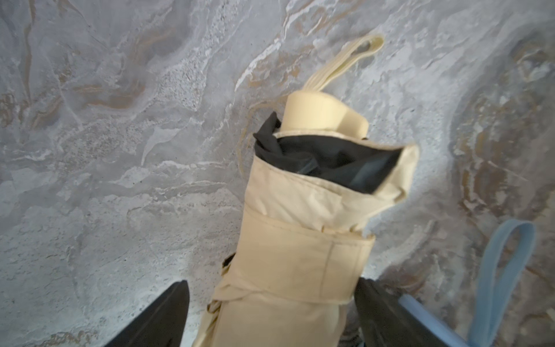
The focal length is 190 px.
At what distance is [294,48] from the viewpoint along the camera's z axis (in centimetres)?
12.4

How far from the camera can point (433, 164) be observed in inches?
4.82

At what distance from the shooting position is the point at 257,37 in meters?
0.12

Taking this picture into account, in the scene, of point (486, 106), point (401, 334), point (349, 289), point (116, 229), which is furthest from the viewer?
point (116, 229)

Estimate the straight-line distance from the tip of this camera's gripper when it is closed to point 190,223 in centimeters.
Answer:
7.6

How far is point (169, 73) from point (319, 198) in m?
0.13

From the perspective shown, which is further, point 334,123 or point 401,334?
point 334,123

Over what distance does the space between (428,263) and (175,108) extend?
195 mm

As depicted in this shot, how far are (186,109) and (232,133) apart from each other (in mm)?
36

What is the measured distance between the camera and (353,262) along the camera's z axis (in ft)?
0.27

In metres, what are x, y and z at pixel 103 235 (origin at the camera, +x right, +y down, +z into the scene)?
(-0.125, 0.040, 0.145)

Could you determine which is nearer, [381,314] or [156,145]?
[381,314]

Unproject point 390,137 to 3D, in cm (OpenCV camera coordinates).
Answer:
(7.5, -2.4, 12.3)

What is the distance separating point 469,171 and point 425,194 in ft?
0.10

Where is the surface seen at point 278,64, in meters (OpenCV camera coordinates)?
(0.004, -0.068, 0.125)

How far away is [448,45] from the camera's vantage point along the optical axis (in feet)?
0.38

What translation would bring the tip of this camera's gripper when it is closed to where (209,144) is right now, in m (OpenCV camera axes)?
(-0.043, -0.071, 0.038)

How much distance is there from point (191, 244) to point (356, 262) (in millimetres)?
110

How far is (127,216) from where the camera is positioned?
0.14m

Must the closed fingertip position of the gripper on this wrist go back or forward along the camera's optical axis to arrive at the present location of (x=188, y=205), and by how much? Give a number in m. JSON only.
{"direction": "forward", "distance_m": 0.042}

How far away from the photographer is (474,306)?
0.13 m

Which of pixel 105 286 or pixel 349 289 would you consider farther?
pixel 105 286

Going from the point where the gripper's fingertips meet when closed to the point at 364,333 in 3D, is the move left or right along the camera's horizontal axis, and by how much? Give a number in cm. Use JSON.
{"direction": "right", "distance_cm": 4.1}

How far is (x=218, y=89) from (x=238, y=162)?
0.154 feet

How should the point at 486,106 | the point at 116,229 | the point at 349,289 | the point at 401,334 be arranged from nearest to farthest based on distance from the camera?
the point at 401,334 < the point at 349,289 < the point at 486,106 < the point at 116,229

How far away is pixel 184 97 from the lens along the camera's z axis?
5.19 inches

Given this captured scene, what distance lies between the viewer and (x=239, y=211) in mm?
135
